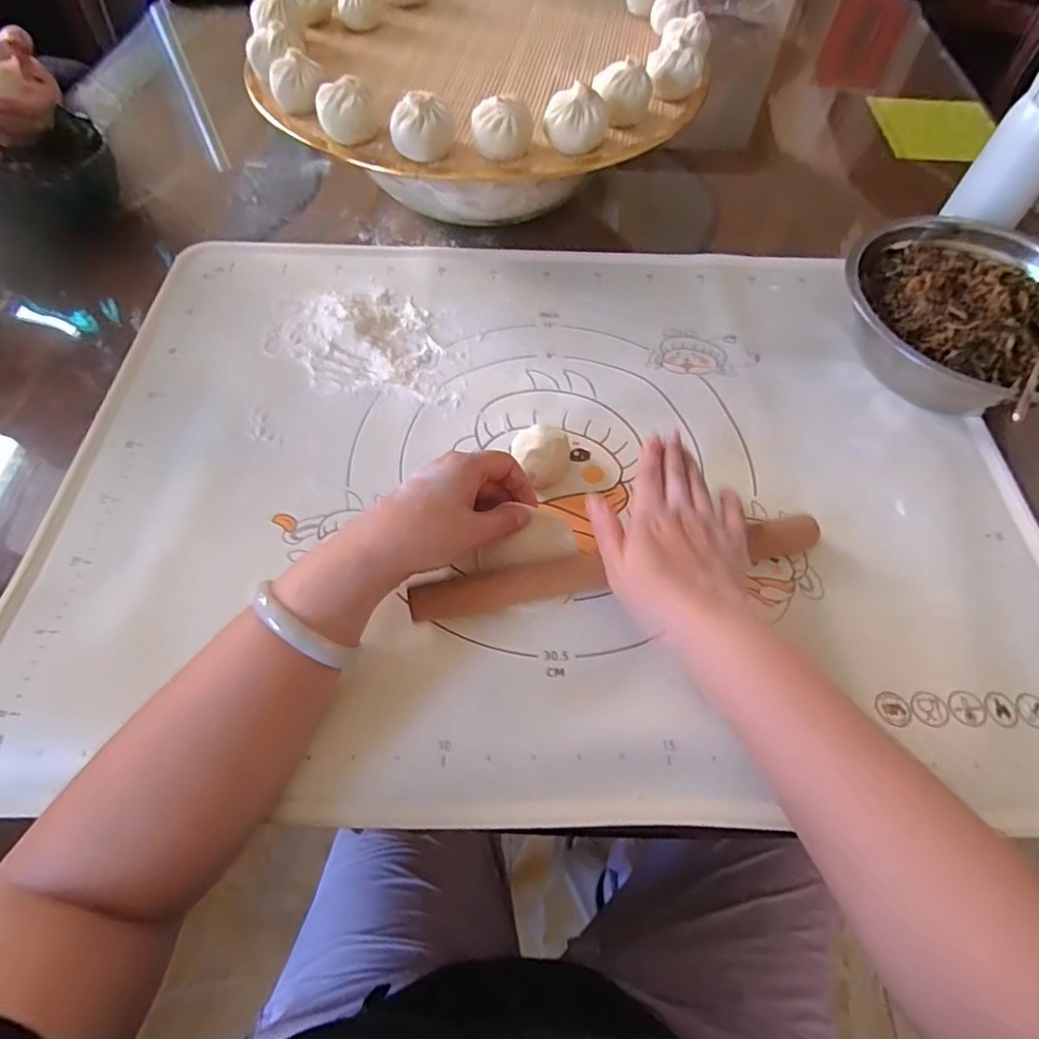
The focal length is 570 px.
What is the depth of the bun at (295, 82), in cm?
43.6
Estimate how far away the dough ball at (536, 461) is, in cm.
42.0
